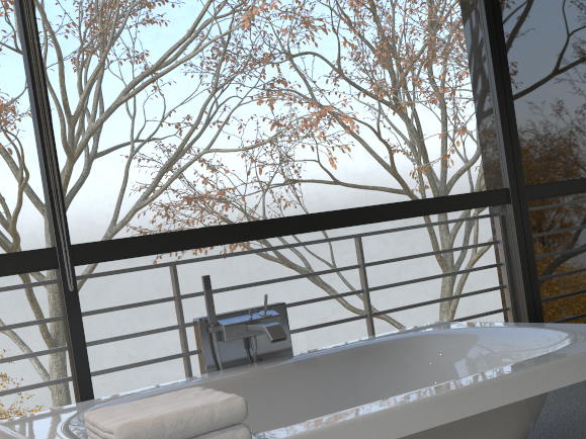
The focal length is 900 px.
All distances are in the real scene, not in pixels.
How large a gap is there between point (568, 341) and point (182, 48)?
48.5ft

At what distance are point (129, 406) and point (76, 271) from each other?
10.8 ft

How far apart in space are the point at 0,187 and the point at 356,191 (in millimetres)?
2390

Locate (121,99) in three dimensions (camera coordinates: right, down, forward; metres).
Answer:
(-3.17, -2.23, 17.08)

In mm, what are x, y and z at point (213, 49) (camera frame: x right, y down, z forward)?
(-1709, -3669, 19649)

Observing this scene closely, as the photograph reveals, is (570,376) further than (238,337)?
No

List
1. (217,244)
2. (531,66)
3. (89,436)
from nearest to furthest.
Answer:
(89,436) → (217,244) → (531,66)

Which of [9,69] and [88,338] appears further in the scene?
[9,69]

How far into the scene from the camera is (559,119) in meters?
4.82

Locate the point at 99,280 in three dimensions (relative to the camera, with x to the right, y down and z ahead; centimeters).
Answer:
(-114, 36, 538)

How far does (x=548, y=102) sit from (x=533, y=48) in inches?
12.5

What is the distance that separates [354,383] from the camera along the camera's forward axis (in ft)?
11.7

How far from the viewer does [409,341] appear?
12.2ft

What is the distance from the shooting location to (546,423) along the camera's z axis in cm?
389

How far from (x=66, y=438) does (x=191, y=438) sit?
27.8 inches

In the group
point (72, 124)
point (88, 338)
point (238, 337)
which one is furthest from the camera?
point (72, 124)

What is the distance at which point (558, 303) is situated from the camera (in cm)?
497

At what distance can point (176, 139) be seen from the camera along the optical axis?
5837mm

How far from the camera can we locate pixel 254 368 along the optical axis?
345 centimetres

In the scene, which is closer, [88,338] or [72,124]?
[88,338]

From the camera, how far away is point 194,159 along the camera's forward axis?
16.6 meters

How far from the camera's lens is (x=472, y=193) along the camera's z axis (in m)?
5.01

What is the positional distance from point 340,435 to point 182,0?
4.57m
